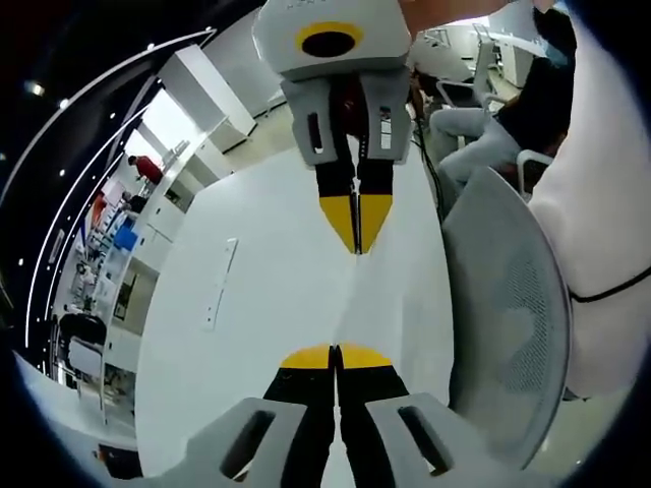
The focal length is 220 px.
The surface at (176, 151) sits 348.0 centimeters from the camera.
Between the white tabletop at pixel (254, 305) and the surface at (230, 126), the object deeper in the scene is the surface at (230, 126).
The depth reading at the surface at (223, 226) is 73.6 centimeters.
